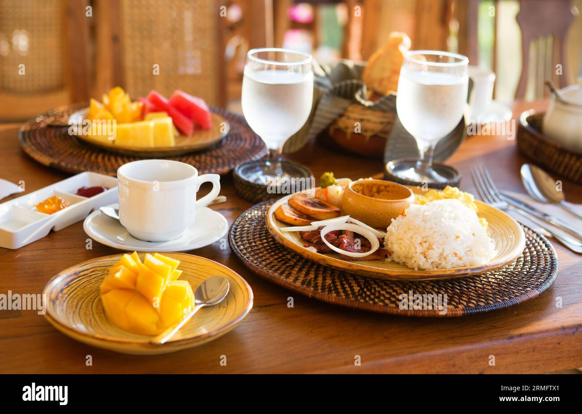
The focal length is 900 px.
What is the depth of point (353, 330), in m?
0.826
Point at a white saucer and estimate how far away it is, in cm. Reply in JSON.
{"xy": [127, 242], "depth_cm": 92.4}
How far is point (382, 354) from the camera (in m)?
0.798
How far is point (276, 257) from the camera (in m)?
0.910
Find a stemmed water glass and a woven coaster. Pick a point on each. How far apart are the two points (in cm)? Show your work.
Stemmed water glass: pixel (276, 104), depth ≈ 108.3 cm
Woven coaster: pixel (391, 291), depth ≈ 85.9 cm
Difference in the image plane ≈ 23.4 cm
Depth difference = 108.3 − 85.9 = 22.4 cm
Total distance = √(difference in the image plane² + depth difference²) = √(23.4² + 22.4²) = 32.4 cm
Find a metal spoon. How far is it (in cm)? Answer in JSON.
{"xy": [116, 211], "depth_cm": 96.9}
